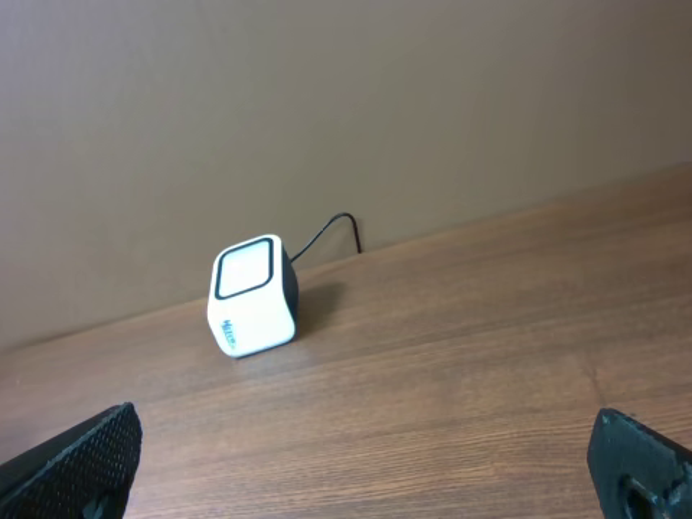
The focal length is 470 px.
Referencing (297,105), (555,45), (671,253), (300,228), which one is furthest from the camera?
(300,228)

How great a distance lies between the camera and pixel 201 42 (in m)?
0.55

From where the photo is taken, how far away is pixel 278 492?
335 mm

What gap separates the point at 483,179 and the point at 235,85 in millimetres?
326

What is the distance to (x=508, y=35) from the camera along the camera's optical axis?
503 millimetres

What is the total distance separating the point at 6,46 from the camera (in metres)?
0.58

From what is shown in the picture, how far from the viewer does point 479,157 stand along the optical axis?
572 mm

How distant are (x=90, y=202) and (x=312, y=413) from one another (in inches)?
18.80

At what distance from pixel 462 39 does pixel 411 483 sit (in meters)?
0.45

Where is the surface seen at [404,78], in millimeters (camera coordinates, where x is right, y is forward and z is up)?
(68, 539, 210)

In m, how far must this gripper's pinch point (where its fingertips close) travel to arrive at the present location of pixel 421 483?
0.23

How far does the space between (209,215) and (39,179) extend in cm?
24.2

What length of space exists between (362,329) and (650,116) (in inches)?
16.35

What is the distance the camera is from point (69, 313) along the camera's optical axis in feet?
2.54

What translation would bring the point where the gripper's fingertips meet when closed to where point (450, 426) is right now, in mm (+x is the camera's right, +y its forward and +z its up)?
(71, 235, -84)

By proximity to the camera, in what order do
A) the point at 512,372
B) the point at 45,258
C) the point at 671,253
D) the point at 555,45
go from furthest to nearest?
1. the point at 45,258
2. the point at 555,45
3. the point at 671,253
4. the point at 512,372

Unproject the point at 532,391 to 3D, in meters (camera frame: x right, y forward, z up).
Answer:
(0.134, 0.330, -0.095)

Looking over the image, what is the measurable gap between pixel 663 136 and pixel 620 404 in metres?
0.39

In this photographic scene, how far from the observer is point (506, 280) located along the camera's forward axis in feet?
1.52

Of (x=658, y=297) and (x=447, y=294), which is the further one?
(x=447, y=294)

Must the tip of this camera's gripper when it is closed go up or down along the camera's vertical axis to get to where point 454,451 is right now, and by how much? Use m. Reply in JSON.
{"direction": "down", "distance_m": 0.094}

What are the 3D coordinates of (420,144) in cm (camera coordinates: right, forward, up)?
(9.2, 57.4, 14.1)

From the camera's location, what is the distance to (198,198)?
646mm

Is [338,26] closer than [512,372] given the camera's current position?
No

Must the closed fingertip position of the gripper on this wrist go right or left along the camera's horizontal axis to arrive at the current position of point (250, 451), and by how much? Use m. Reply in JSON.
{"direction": "left", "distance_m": 0.081}

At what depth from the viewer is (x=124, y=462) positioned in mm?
91

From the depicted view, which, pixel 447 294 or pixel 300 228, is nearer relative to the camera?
pixel 447 294
